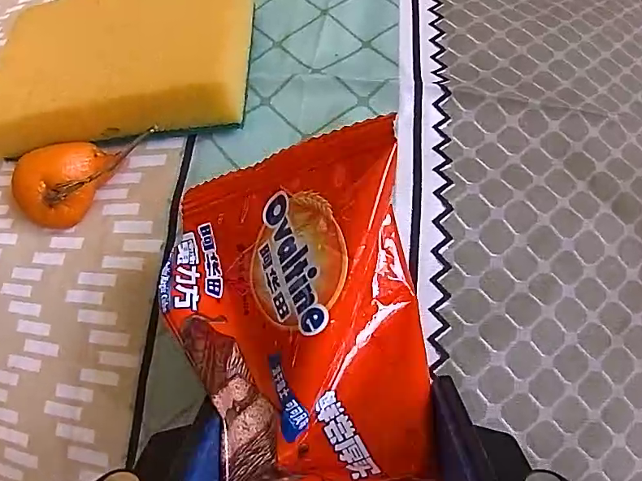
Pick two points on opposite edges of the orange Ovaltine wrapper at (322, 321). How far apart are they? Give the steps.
True size ≈ 5.8 cm
Opposite edges: (180, 341), (418, 308)
Apparent size = √((418 − 180)² + (341 − 308)²) = 240 px
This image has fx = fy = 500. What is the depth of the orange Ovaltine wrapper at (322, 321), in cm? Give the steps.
Distance = focal length × true size ÷ apparent size = 500 × 5.8 ÷ 240 = 12.1 cm
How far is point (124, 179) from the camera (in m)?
0.179
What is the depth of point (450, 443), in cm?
9.5
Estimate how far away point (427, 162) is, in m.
0.170
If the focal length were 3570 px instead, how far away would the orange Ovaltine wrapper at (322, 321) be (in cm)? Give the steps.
Distance = focal length × true size ÷ apparent size = 3570 × 5.8 ÷ 240 = 86.3 cm
